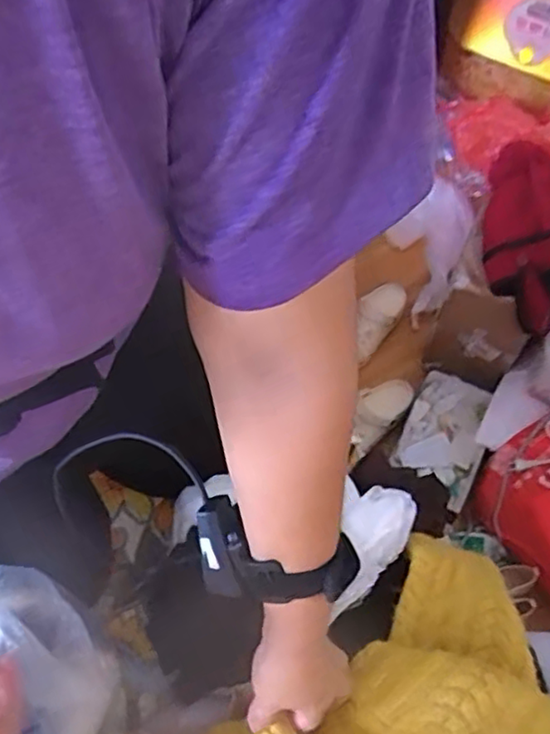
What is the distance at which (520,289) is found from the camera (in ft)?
3.940

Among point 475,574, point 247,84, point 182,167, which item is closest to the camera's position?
point 247,84

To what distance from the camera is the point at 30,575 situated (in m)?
0.499

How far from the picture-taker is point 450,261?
152.2 centimetres

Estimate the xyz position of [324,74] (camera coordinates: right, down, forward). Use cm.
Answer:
(1.6, -9.0, 22.8)

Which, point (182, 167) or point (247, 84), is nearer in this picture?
point (247, 84)

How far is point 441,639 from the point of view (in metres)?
0.616

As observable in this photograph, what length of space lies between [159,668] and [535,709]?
0.396 meters

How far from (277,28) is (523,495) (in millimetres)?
1098

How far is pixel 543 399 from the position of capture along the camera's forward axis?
4.237 feet

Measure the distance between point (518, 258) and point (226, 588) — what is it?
3.075ft

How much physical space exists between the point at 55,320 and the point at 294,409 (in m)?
0.134

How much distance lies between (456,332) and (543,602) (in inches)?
21.03

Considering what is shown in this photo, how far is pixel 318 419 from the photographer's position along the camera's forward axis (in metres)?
0.342

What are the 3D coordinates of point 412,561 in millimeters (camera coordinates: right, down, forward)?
(154, 222, 690)

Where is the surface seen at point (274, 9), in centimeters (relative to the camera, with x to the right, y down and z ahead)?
(0.0, -9.8, 20.7)

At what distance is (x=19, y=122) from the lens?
196 millimetres

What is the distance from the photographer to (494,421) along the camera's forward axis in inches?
48.63

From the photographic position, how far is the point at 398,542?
2.307ft

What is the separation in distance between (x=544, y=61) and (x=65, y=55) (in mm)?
1865

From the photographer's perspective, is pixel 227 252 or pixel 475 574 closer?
pixel 227 252

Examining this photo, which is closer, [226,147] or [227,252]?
[226,147]

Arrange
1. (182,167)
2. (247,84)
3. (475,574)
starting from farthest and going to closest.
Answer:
(475,574), (182,167), (247,84)
